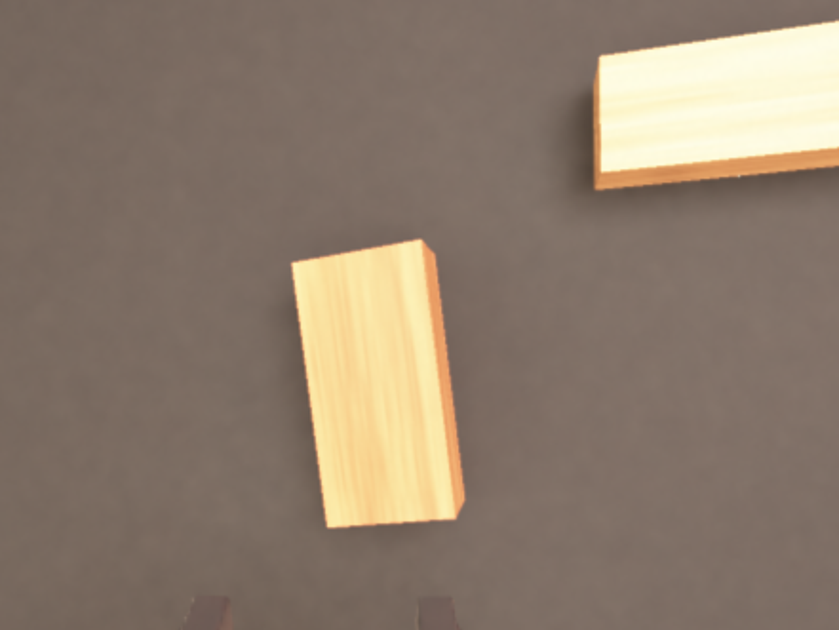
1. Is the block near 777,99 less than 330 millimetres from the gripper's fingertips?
yes
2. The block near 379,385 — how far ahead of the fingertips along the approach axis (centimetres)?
approximately 8.8 centimetres
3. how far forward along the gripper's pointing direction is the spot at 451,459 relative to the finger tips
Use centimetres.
approximately 8.2 centimetres
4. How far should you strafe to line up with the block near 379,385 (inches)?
0.5 inches right
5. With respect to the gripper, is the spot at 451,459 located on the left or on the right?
right
